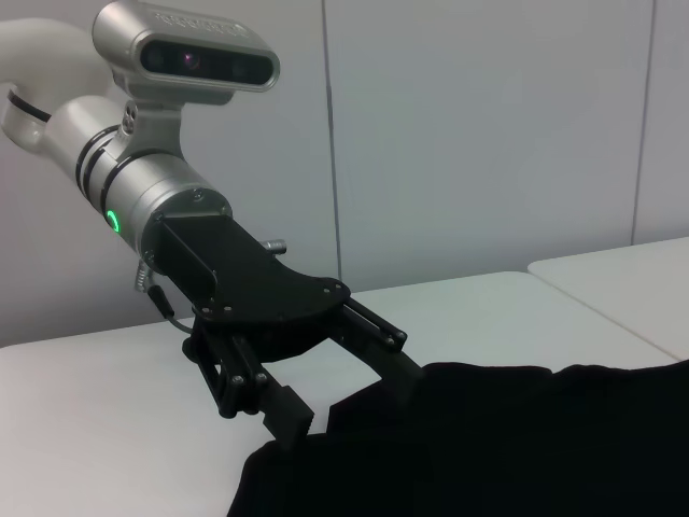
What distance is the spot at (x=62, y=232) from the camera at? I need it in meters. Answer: 0.725 meters
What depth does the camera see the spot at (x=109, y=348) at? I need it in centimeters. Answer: 63.1 centimeters
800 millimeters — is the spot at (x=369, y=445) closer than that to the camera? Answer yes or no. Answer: yes
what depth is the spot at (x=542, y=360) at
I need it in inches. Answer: 22.2 inches
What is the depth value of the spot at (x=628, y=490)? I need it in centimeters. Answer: 38.4 centimeters
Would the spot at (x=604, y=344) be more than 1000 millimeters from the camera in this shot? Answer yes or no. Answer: no
